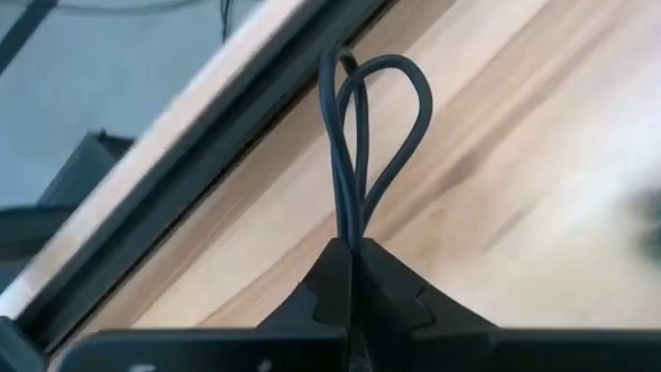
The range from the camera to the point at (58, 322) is 16 cm.
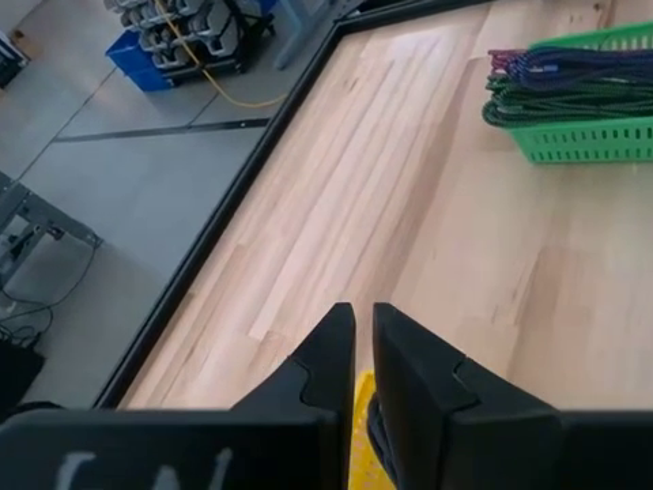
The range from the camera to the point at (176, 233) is 231 cm.
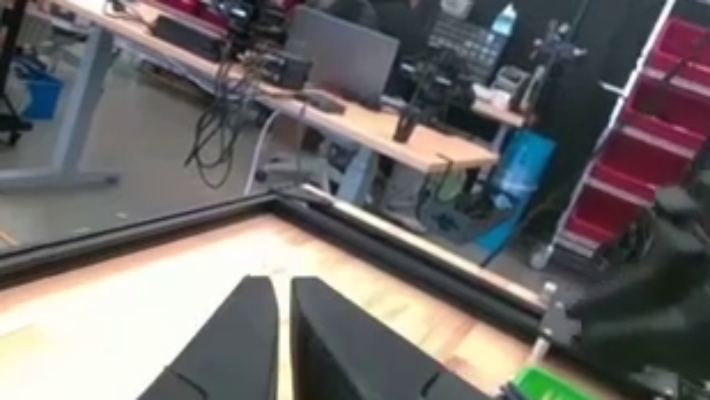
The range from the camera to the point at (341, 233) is 82 cm.
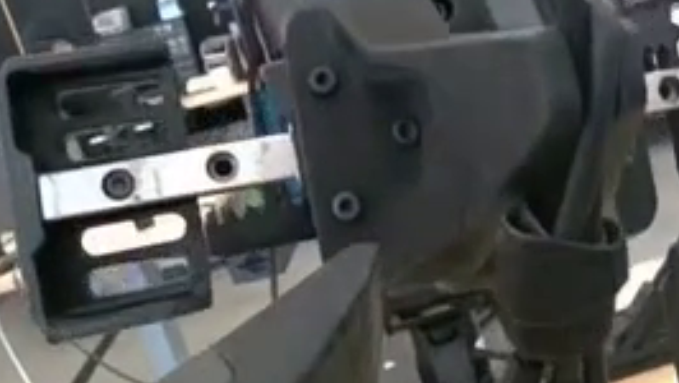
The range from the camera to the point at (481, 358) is 63 cm.
